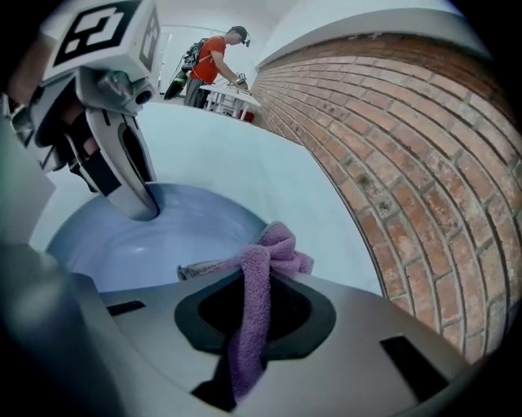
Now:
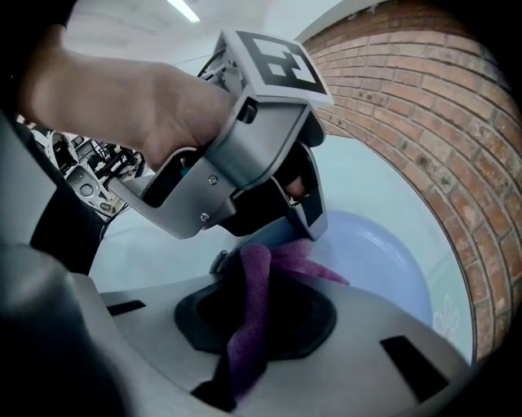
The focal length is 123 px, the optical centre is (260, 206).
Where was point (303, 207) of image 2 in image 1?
[91, 175]
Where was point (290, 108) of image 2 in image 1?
moved
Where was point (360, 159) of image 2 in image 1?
[294, 162]
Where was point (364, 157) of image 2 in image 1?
[299, 162]
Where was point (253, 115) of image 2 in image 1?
moved
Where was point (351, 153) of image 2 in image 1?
[286, 155]
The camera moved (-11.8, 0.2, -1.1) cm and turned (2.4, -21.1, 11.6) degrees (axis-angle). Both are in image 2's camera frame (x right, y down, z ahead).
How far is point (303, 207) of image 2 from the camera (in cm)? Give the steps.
Match in image 1: (91, 175)
Lens distortion: too large to triangulate
Depth ≈ 10.1 cm
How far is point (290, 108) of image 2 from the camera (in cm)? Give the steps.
Match in image 1: it moved, so can't triangulate
Depth ≈ 5.7 cm
